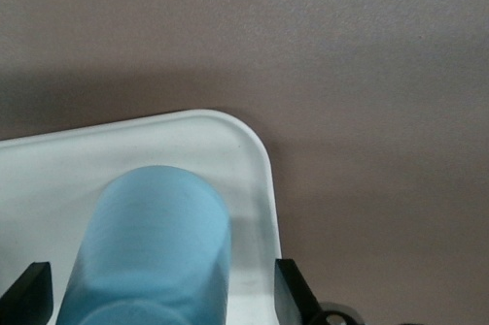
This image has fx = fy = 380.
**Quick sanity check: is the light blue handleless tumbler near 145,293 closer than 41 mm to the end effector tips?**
No.

